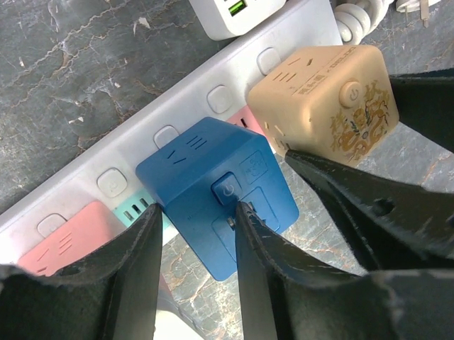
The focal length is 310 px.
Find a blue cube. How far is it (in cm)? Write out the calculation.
Pixel: (201, 170)
Endpoints: (175, 227), (272, 153)
Size in pixels = sqrt((272 - 175)^2 + (227 - 153)^2) = 122 px
Physical size ≈ 5.8 cm
Depth = focal length * physical size / size in pixels = 310 * 5.8 / 122 = 14.7 cm
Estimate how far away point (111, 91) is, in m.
0.195
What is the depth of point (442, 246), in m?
0.084
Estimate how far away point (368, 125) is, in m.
0.166
